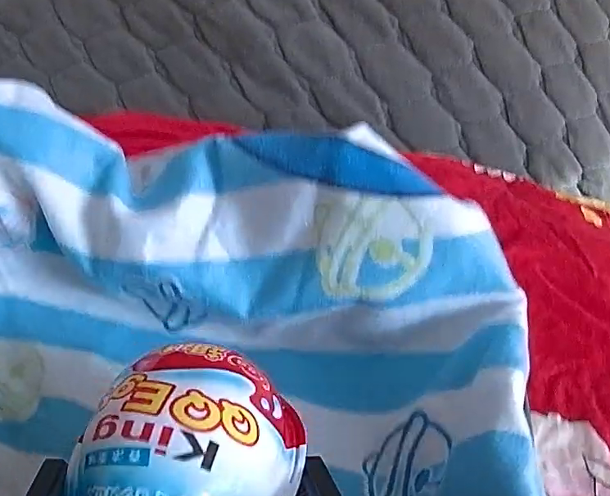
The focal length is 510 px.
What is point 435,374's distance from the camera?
0.155 metres

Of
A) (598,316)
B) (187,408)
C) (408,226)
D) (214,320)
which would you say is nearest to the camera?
(187,408)

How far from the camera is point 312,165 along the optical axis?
0.513 feet

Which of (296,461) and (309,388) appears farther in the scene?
(309,388)

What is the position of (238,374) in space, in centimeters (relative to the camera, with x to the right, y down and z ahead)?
(-1.3, 2.5, 9.8)

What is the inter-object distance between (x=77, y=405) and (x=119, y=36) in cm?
34.9

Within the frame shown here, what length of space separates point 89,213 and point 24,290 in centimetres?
5.1

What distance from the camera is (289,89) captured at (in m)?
0.410

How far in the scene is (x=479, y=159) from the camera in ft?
1.413

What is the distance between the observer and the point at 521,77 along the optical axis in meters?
0.401

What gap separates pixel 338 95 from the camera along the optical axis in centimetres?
41.1

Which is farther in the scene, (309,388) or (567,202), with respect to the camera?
(567,202)

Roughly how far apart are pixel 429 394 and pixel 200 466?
0.090m

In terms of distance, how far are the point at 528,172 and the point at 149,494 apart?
44.5 centimetres

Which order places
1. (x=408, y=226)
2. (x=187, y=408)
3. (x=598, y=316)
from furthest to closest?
(x=598, y=316), (x=408, y=226), (x=187, y=408)

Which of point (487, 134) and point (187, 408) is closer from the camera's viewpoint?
point (187, 408)

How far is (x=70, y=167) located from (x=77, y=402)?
90 mm

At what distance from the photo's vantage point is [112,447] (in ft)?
0.270

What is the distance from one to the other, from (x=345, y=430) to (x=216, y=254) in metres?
0.073

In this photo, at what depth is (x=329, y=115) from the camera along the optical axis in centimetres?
41.8

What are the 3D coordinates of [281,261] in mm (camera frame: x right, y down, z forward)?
(-8, 4, 165)

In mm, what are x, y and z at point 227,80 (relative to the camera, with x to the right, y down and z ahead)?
(-59, -143, 408)

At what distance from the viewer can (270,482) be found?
9.0 cm
